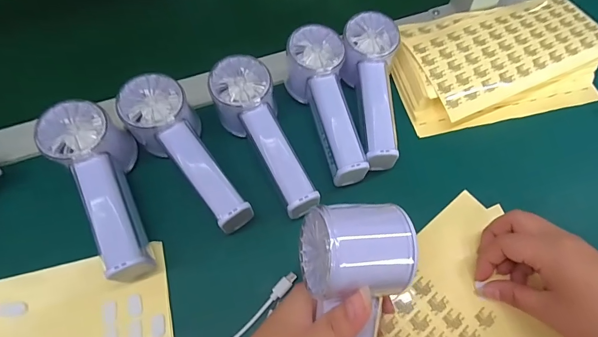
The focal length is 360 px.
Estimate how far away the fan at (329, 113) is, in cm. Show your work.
Opposite edges: (305, 25), (339, 187)
True size ≈ 15.7 cm
Size in pixels = √((339 - 305)² + (187 - 25)²) = 166 px
Depth = focal length · true size / size in pixels = 360 · 15.7 / 166 = 34.0 cm
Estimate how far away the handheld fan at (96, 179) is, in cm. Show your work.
Opposite edges: (62, 102), (154, 270)
True size ≈ 15.9 cm
Size in pixels = √((154 - 62)² + (270 - 102)²) = 192 px
Depth = focal length · true size / size in pixels = 360 · 15.9 / 192 = 29.8 cm
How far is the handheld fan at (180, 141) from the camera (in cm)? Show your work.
Opposite edges: (135, 76), (230, 233)
True size ≈ 16.1 cm
Size in pixels = √((230 - 135)² + (233 - 76)²) = 184 px
Depth = focal length · true size / size in pixels = 360 · 16.1 / 184 = 31.5 cm
